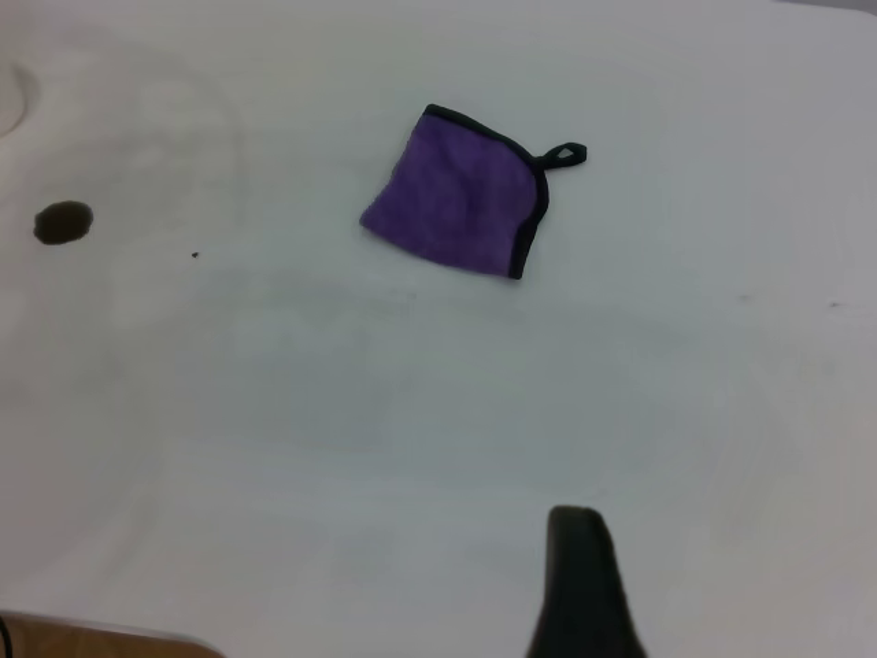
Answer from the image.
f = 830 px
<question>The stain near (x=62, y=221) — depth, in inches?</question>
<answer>23.3 inches.</answer>
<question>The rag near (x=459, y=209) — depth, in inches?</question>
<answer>23.2 inches.</answer>
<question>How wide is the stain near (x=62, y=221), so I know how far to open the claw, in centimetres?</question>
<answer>4.0 centimetres.</answer>
